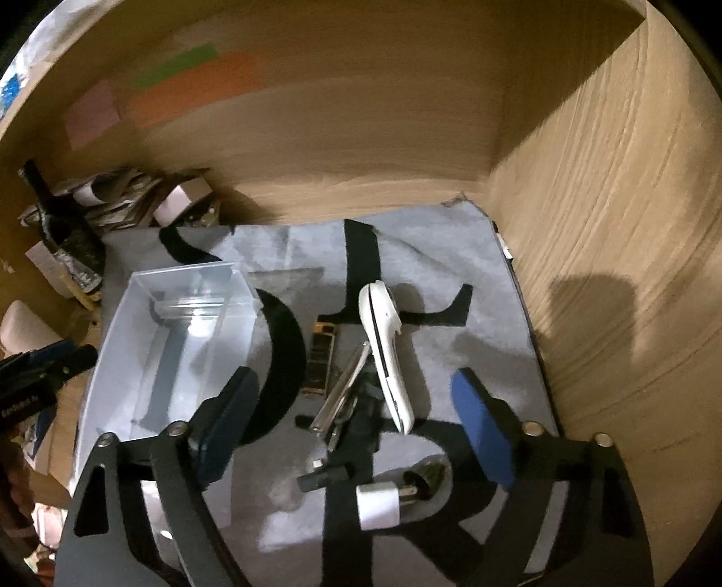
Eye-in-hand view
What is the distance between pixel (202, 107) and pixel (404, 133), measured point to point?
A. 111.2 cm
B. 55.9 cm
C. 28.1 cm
C.
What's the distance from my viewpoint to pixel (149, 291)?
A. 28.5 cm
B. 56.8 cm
A.
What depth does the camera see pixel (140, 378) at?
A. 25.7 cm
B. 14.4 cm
A.
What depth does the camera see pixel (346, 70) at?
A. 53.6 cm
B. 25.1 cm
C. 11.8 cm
B.
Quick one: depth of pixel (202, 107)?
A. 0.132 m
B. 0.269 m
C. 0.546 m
B.
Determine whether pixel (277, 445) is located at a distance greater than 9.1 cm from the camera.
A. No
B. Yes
B.
